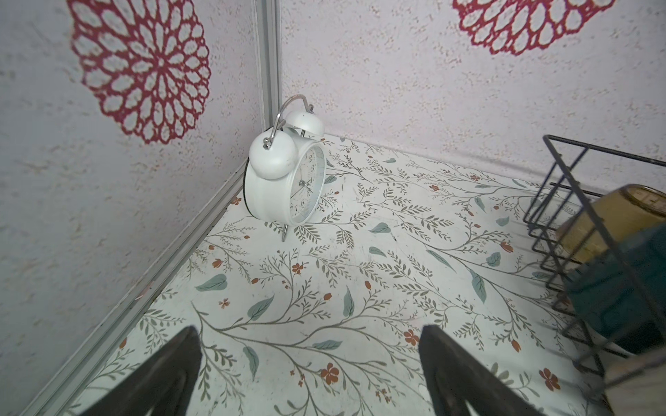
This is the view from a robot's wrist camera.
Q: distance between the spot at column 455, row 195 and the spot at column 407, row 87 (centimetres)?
19.6 cm
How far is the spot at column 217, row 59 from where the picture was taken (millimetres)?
323 mm
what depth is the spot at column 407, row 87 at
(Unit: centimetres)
42.4 cm
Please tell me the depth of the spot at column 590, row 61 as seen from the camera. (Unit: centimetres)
35.2 cm
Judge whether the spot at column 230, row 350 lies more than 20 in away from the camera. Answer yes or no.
no
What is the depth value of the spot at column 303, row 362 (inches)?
8.4 in
